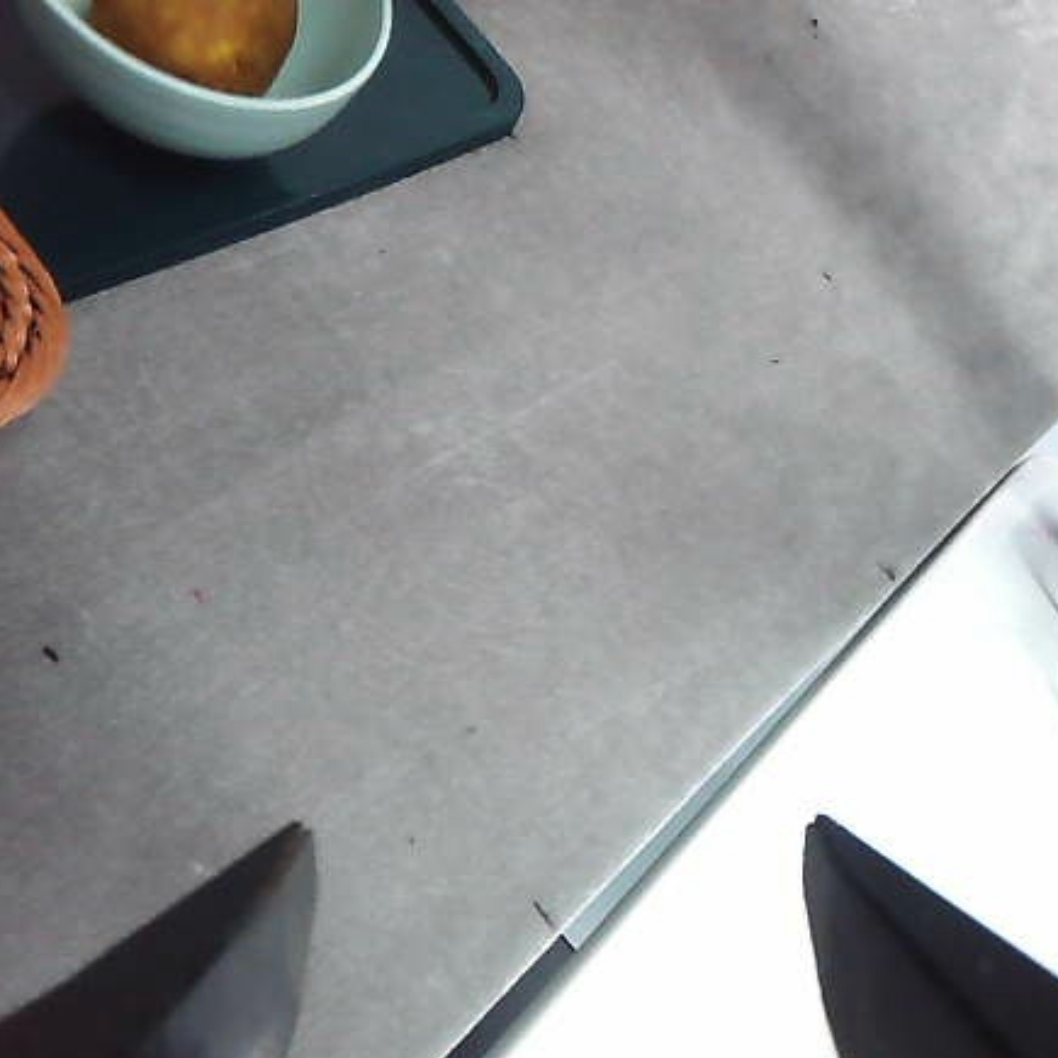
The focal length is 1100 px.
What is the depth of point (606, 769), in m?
0.364
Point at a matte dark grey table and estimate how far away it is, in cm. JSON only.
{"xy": [497, 487], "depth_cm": 39.5}
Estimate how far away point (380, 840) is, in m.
0.321
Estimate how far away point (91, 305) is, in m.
0.356
